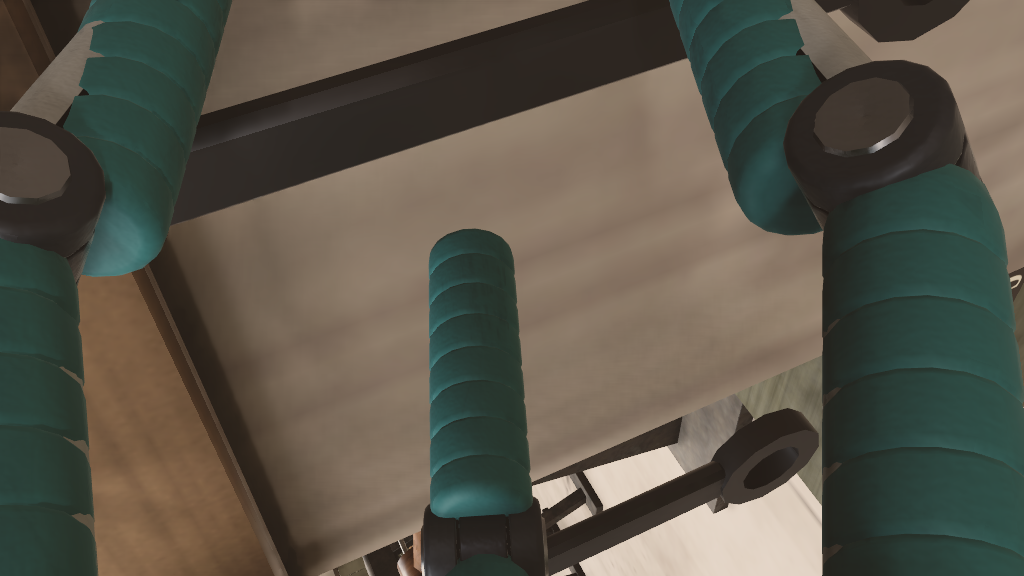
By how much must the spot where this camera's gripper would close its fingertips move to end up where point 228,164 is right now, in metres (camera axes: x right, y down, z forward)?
(-0.030, 0.007, 0.000)

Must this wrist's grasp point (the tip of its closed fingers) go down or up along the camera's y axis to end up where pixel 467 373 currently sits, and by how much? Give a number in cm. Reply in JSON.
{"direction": "down", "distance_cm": 3.5}

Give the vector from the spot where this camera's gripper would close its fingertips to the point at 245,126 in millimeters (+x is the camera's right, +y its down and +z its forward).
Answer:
(-27, 2, -2)

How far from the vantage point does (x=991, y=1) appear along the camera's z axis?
0.810 feet

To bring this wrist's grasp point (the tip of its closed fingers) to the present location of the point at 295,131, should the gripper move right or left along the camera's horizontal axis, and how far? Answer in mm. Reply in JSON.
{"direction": "left", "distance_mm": 21}

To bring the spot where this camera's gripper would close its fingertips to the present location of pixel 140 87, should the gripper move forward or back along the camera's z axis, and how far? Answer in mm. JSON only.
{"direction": "back", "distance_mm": 35}

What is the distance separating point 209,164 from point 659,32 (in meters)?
0.07

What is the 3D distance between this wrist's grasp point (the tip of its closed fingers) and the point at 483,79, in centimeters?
1.1

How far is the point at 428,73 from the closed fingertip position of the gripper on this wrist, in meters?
0.009

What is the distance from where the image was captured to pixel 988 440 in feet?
0.21

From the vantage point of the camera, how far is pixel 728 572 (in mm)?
3593

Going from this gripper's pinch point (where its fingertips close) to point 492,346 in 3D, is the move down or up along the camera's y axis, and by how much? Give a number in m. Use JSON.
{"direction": "down", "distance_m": 0.031}

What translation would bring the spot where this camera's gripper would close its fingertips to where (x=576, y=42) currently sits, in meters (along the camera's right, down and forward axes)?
(0.016, -0.012, 0.011)

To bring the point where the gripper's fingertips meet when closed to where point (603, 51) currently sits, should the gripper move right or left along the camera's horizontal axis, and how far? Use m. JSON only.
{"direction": "right", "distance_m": 0.020}

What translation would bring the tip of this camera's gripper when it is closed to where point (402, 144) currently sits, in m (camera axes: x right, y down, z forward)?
(-0.008, 0.002, 0.010)

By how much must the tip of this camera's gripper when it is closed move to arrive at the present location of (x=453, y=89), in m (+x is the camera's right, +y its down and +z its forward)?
(-0.001, -0.005, 0.007)

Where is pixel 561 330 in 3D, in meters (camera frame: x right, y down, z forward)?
(0.013, 0.011, 0.263)

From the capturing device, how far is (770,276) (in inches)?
11.50
